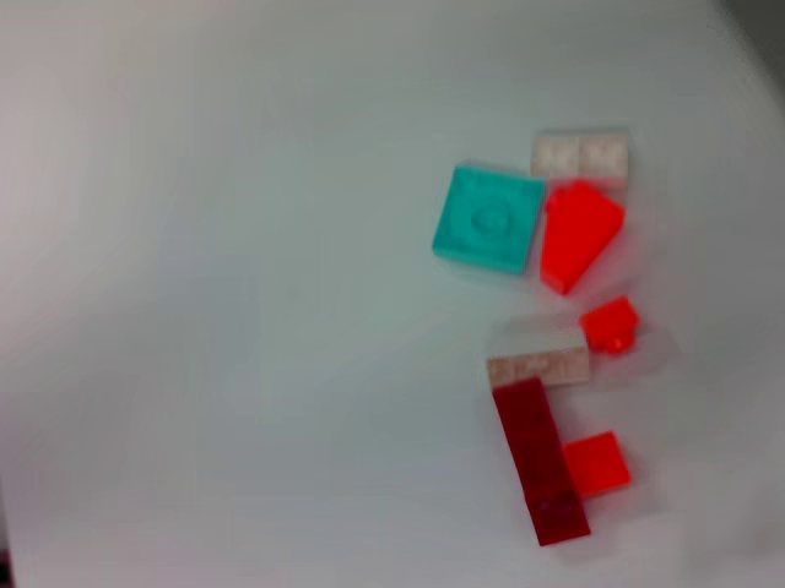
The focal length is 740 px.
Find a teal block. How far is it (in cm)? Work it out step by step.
Pixel: (490, 219)
Endpoints: (476, 266), (501, 172)
Size in the image = √((501 - 476)² + (266 - 172)²) = 97 px
Real size ≈ 3.3 cm
Distance from the camera = focal length × real size / size in the image = 740 × 3.3 / 97 = 25.2 cm
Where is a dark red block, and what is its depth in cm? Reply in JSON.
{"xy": [540, 459], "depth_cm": 22.0}
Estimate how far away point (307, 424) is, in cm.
24.8
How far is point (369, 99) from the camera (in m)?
0.280
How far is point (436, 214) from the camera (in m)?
0.261
